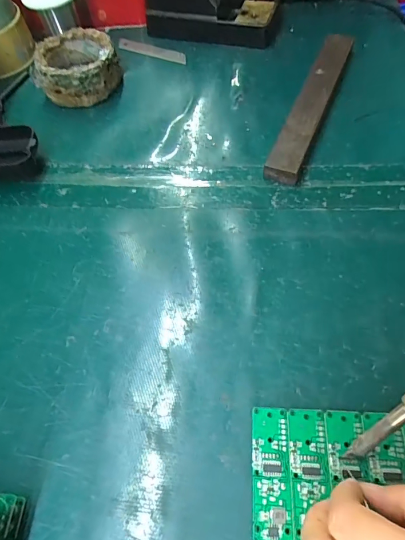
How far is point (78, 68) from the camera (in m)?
0.391
